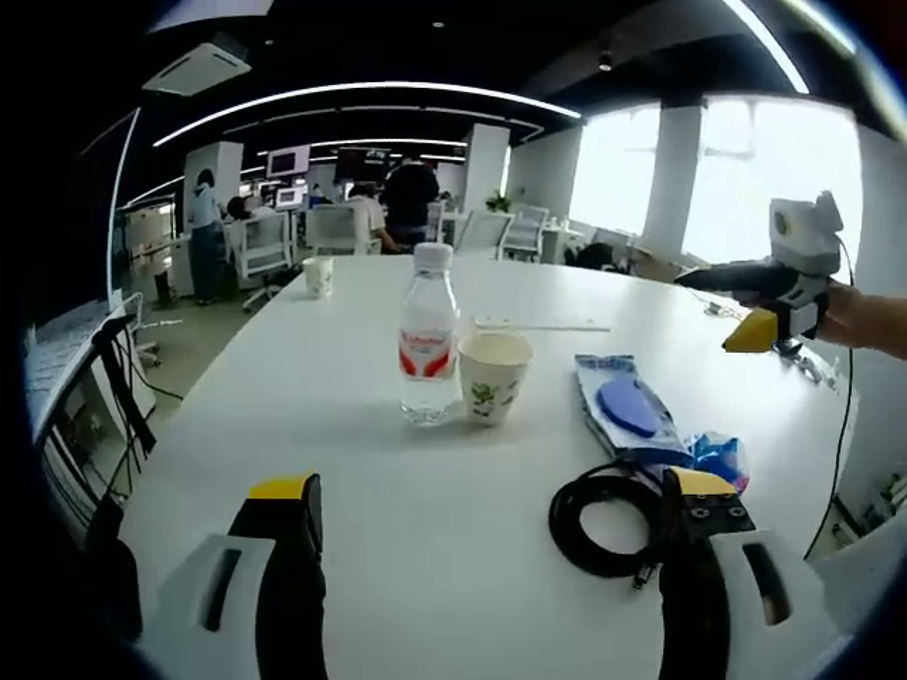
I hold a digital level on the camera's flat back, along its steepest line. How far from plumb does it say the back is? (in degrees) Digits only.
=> 27
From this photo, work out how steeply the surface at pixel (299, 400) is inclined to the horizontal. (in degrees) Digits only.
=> 0
